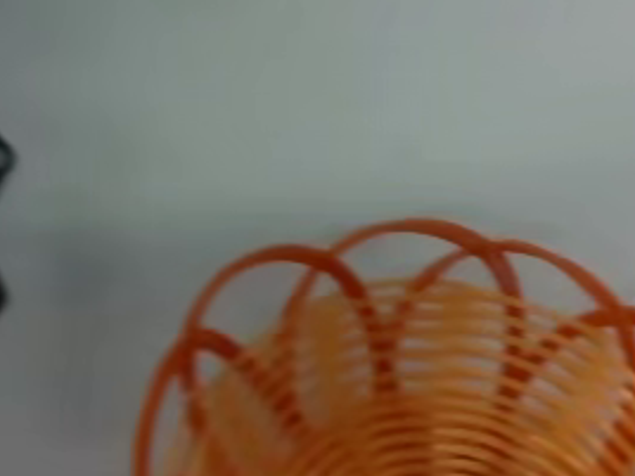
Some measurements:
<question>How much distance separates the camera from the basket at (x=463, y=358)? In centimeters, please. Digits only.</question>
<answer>30</answer>
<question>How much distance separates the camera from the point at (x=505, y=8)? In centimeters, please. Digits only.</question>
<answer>41</answer>
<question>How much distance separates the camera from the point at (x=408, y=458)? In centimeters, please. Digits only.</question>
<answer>30</answer>
